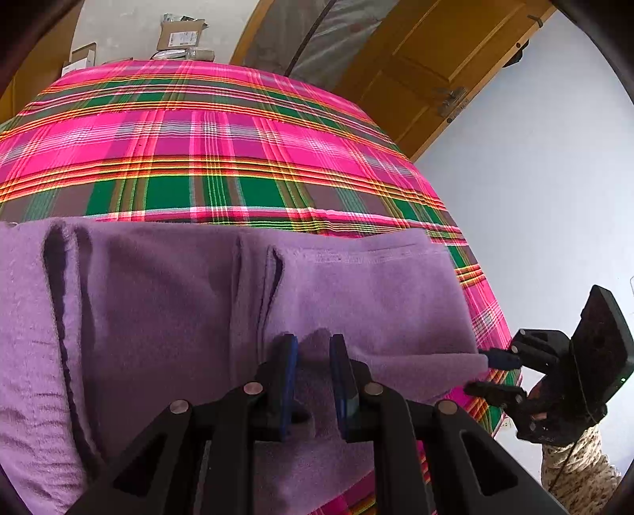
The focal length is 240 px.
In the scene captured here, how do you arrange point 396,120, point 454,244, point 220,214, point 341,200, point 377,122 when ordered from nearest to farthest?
point 220,214, point 341,200, point 454,244, point 396,120, point 377,122

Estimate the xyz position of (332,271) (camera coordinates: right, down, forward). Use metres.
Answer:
(0.011, -0.004, 0.145)

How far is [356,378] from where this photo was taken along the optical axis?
8.8 cm

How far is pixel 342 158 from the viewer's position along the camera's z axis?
29.1cm

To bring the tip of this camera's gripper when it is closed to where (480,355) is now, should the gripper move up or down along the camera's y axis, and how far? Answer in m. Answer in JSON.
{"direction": "down", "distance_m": 0.024}

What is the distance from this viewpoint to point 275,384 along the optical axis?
0.262 ft

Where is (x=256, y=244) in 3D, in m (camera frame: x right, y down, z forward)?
(-0.032, -0.018, 0.129)

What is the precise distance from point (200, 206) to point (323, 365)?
134 mm

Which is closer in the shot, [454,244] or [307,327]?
[307,327]

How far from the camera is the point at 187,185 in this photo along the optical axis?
0.521 ft

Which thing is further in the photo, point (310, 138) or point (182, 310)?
point (310, 138)

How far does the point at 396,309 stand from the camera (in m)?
0.151

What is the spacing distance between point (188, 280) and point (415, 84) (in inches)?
52.52

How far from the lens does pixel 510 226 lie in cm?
77.4

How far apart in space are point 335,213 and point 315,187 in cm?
3.5

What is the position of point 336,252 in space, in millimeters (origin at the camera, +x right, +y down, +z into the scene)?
(14, -17, 155)

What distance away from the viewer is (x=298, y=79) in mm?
1299

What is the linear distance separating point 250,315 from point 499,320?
377 mm

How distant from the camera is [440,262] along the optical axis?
0.177m

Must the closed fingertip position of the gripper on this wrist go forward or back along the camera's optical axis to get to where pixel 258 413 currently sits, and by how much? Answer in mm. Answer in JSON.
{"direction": "back", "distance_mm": 63}

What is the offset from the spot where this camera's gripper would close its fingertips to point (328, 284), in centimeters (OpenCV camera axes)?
(0.8, -3.1, 1.0)

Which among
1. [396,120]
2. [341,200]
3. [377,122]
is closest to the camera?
[341,200]

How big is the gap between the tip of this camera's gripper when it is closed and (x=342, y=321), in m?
0.020

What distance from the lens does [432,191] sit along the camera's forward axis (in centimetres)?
40.5

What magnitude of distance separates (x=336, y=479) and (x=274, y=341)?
0.275 feet

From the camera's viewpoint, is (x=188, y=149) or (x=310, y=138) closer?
(x=188, y=149)
